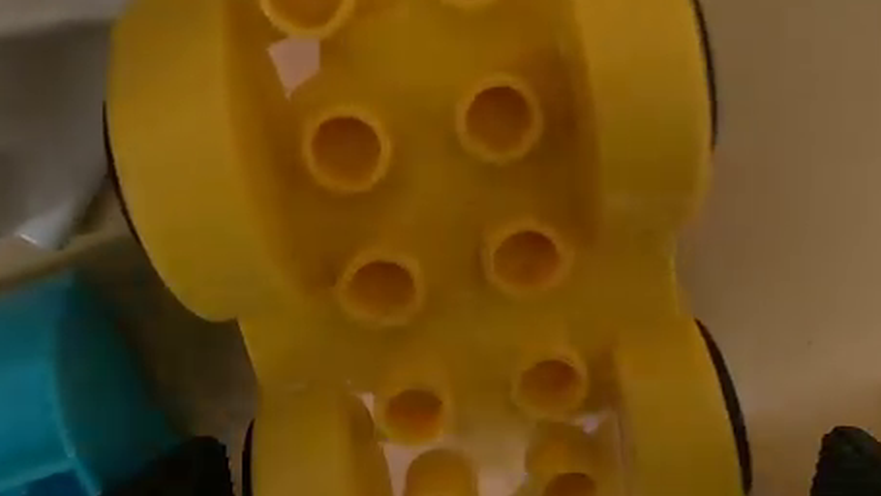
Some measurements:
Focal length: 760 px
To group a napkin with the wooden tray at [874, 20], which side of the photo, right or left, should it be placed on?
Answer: right
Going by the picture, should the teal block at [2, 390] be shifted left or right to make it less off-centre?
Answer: right
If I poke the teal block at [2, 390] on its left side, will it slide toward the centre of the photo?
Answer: yes
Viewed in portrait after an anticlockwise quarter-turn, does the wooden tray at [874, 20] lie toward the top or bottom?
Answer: top
